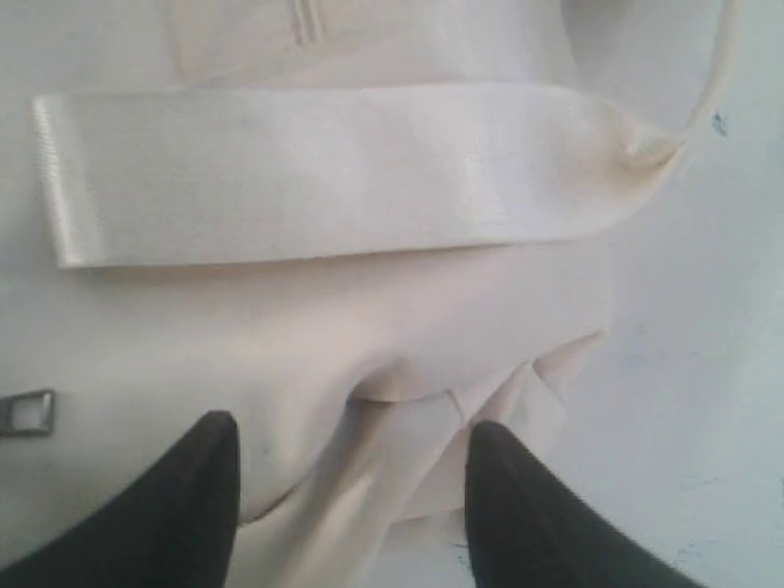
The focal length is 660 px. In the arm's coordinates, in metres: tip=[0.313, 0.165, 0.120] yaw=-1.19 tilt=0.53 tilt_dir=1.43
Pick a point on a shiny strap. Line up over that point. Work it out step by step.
Shiny strap: pixel (330, 174)
Where the gripper would land: (412, 424)
Offset right in the image ≈ -0.016 m
Offset up in the image ≈ 0.055 m
Image right, in the arm's axes = (cos(yaw), sin(yaw)) = (cos(-1.19), sin(-1.19)) = (0.372, -0.928)
Image up, in the arm's axes = (-sin(yaw), cos(yaw)) = (0.928, 0.372)
Move = offset right × image right + offset up × image up = -0.016 × (0.372, -0.928) + 0.055 × (0.928, 0.372) = (0.045, 0.035) m
New position = tip + move = (0.313, 0.165) + (0.045, 0.035) = (0.358, 0.200) m
Distance to move = √(0.045² + 0.035²) = 0.057 m
Lined up before moving (within 0.02 m)? 0.057 ≥ 0.02, so no
